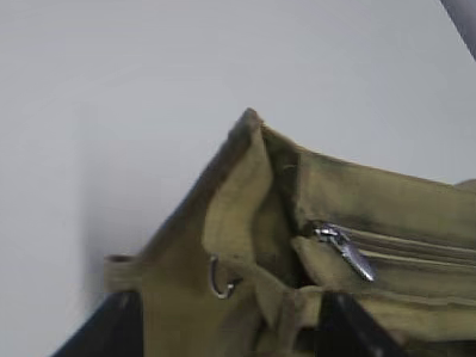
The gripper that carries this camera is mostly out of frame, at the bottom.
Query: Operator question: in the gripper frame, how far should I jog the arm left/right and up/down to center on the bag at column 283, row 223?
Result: 2.8 centimetres right; 4.7 centimetres down
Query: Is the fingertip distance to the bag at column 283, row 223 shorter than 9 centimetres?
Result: no
